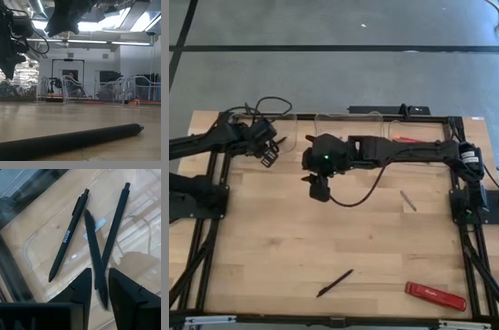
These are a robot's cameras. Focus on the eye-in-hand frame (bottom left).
**Which one is less deep in the scene, the spot at pixel (105, 323) or the spot at pixel (3, 277)?**
That would be the spot at pixel (105, 323).

**Could you estimate how far the spot at pixel (43, 239) is from the camera? A rough figure will do.**
It's about 9 inches away.

**Which one is closer up, the spot at pixel (157, 277) or the spot at pixel (14, 220)?**
Pretty sure it's the spot at pixel (157, 277).

**From the camera's point of view, which is nearer: the spot at pixel (33, 211) or the spot at pixel (3, 318)?**
The spot at pixel (3, 318) is closer to the camera.

**Measure the spot at pixel (3, 277) to the spot at pixel (43, 239), straight line. A rough figure will do.**
I get 3 inches.

**Next, the distance between the spot at pixel (3, 318) and the spot at pixel (157, 277). A rough figure will do.**
7 inches or so.

**How much distance lies between the spot at pixel (33, 211) and the spot at pixel (105, 323), point to point? A rough figure will do.**
I get 8 inches.

